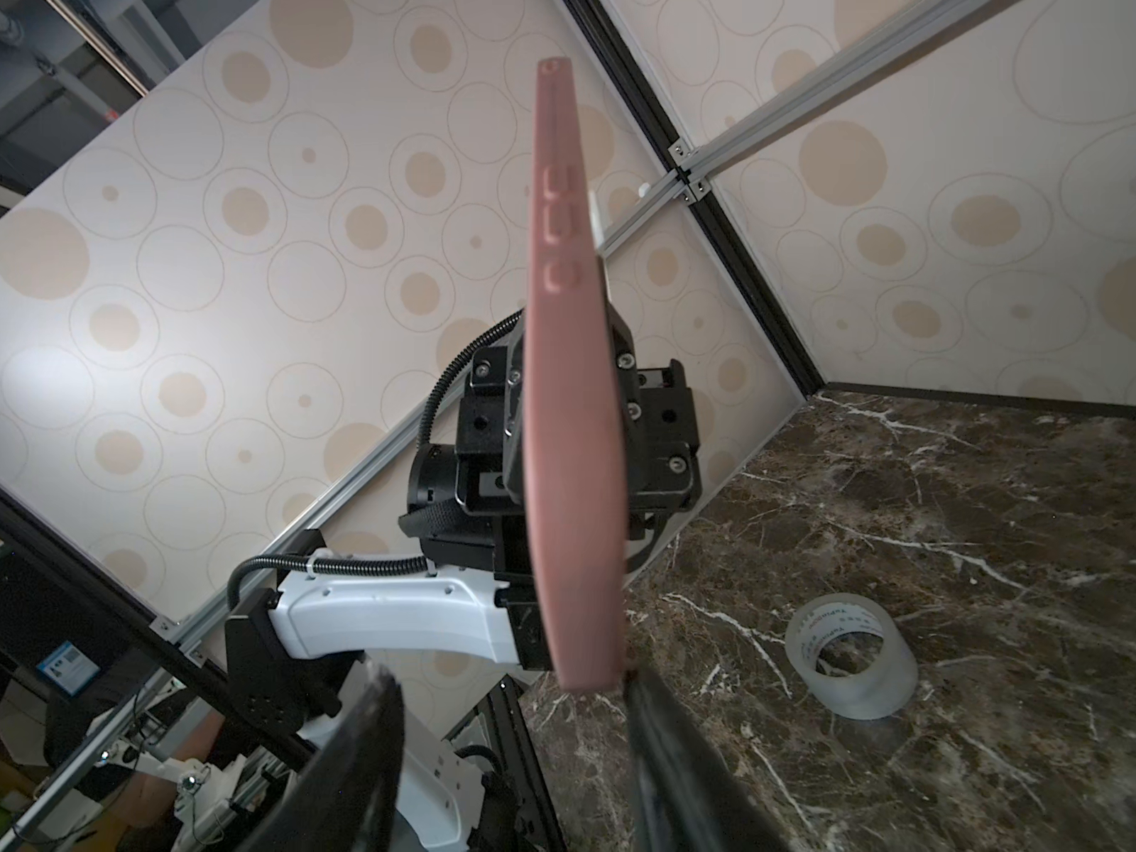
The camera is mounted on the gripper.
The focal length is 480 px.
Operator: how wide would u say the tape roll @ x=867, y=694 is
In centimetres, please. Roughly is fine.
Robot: Approximately 9 cm.
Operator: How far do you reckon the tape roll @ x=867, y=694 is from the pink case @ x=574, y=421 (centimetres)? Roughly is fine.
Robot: It comes to 53 cm.
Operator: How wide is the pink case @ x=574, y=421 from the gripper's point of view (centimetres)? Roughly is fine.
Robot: 1 cm, roughly.
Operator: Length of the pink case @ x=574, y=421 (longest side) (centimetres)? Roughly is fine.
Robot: close to 14 cm
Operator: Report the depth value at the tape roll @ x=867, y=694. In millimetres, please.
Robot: The depth is 424 mm.
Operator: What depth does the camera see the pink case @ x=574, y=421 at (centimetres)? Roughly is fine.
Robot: Roughly 5 cm from the viewpoint.
